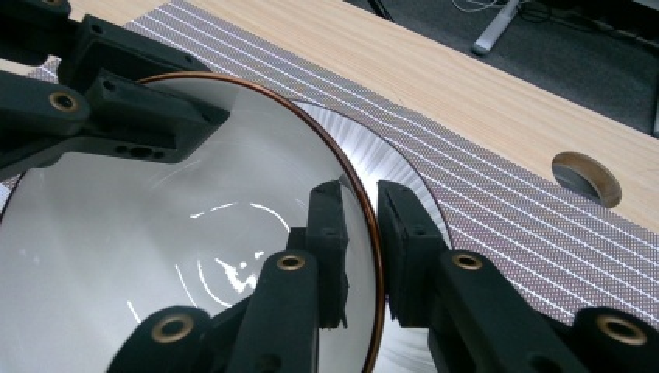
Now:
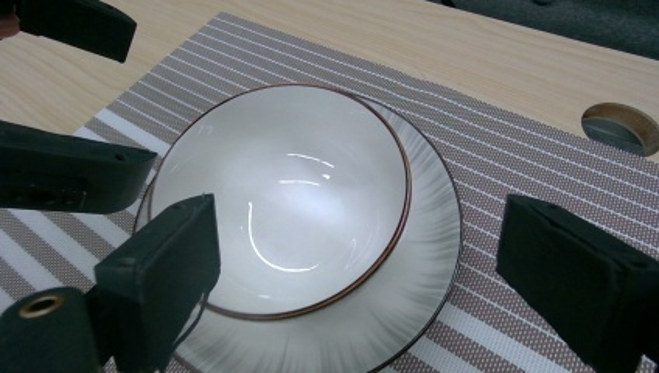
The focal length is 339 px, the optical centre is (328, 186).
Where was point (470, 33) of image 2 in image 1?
[446, 66]
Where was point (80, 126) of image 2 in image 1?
out of view
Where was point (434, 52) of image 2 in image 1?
[411, 78]
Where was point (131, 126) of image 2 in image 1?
hidden
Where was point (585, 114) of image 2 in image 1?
[553, 160]
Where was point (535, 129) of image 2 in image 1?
[511, 171]
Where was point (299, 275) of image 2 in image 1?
hidden
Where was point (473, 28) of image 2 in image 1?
[448, 61]
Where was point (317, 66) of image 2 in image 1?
[288, 74]
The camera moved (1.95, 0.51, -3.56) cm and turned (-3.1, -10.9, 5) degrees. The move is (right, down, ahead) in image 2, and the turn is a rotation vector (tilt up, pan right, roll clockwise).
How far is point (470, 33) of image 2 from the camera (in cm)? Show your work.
Same point in image 1: (446, 66)
Lens distortion: small
Corrected for the turn = (446, 66) rotated by (3.1, 10.9, -5) degrees = (515, 19)
Shift in x = 515 − 470 = 45 px
Pixels from centre = 515 − 328 = 187 px
Depth = (focal length × move right − pixels from centre × move ahead) / shift = (339 × 1.95 − 187 × (-3.56)) / 45 = (661.05 − (-665.72)) / 45 = 1326.77 / 45 = 29.5 cm
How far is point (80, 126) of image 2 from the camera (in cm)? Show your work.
Same point in image 1: out of view, so can't triangulate
Estimated depth ≈ 27.9 cm
